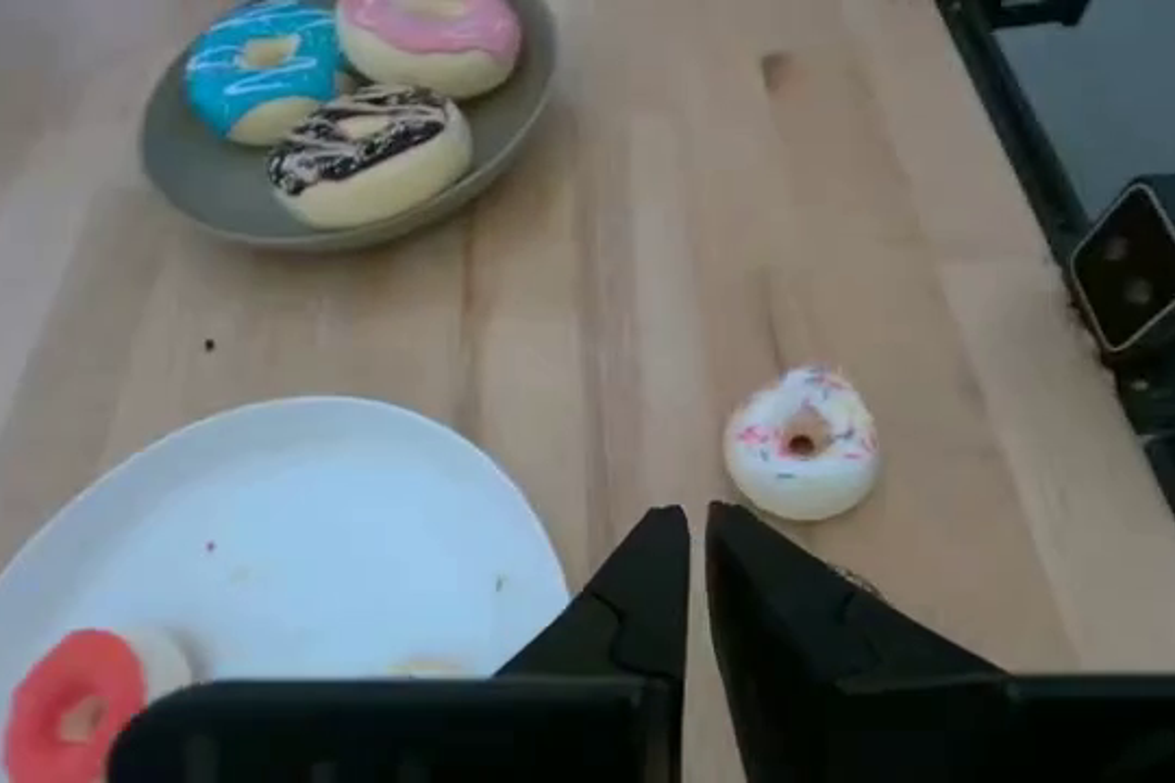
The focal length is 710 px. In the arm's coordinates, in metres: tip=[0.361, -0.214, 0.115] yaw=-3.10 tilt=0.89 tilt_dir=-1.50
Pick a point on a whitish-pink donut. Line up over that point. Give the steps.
Whitish-pink donut: at (801, 442)
Spot straight below the gripper: (674, 667)
Offset right in the picture ≈ 0.044 m
Offset up in the picture ≈ 0.067 m
Picture right, in the arm's axes = (cos(yaw), sin(yaw)) = (cos(-3.10), sin(-3.10)) = (-0.999, -0.042)
Picture up, in the arm's axes = (-sin(yaw), cos(yaw)) = (0.042, -0.999)
Move = offset right × picture right + offset up × picture up = 0.044 × (-0.999, -0.042) + 0.067 × (0.042, -0.999) = (-0.041, -0.069) m
New position = tip + move = (0.361, -0.214) + (-0.041, -0.069) = (0.320, -0.283) m
Distance to move = √((-0.041)² + (-0.069)²) = 0.080 m
Lined up before the move (within 0.02 m)? 0.080 ≥ 0.02, so no
